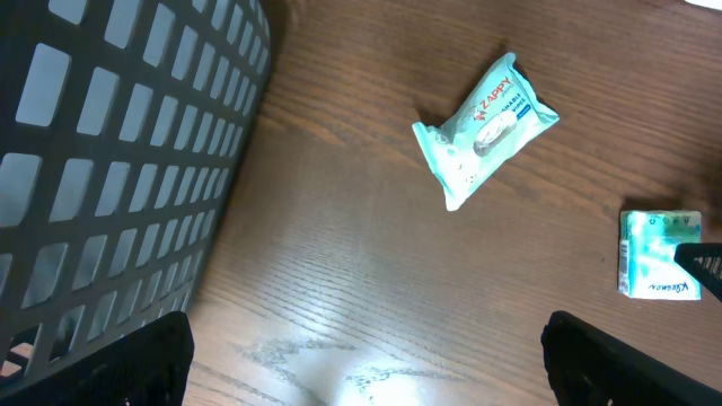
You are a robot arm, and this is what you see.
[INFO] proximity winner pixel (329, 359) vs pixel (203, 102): pixel (203, 102)
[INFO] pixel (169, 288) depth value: 28.4 centimeters
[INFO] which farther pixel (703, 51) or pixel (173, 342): pixel (703, 51)
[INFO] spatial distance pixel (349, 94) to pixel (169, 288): 22.6 centimeters
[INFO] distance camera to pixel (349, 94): 34.5 centimeters
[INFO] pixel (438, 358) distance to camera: 34.7 centimeters
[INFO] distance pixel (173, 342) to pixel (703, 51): 44.9 centimeters
